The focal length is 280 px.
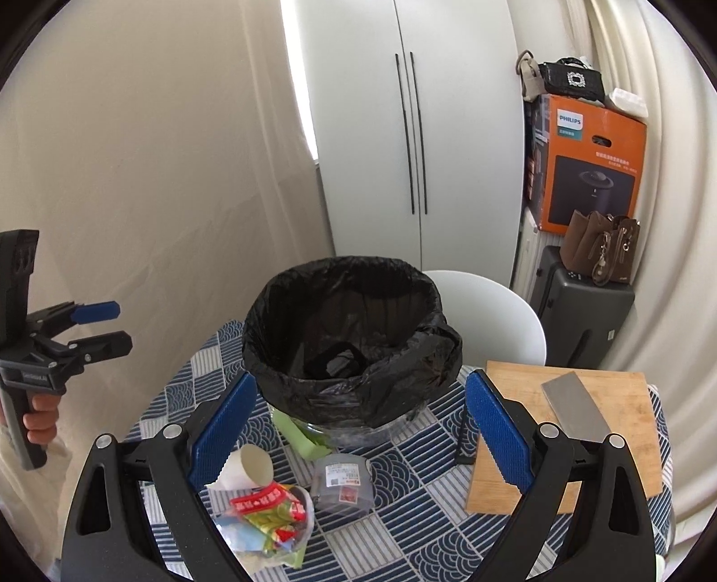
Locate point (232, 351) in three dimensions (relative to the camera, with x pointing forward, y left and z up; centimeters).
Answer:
(54.5, 27.2, -13.0)

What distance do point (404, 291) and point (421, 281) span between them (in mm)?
53

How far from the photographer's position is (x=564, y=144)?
2.102ft

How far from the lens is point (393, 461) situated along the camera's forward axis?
1.075 ft

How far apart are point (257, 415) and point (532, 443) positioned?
448mm

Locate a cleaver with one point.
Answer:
(573, 406)

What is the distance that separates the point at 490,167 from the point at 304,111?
35.96 inches

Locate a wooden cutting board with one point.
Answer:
[628,395]

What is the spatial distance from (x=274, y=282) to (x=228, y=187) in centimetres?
64.4

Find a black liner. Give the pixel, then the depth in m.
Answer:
(353, 381), 0.227 m

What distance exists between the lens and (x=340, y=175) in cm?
131.9

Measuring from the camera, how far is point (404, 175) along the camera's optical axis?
3.978 feet

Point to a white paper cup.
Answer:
(248, 467)

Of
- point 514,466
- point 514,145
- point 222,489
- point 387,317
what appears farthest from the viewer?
point 514,145

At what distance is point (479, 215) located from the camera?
1195mm

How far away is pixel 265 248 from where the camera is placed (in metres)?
1.05

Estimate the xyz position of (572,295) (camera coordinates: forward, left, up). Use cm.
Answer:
(71.5, -70.9, -0.8)

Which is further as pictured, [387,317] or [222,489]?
[387,317]

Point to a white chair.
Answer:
(493,313)

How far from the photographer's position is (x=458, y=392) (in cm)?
40.2

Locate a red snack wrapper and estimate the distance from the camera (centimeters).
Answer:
(267, 512), 23.4 centimeters

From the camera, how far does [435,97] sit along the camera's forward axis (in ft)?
3.07

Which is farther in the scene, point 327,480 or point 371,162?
point 371,162
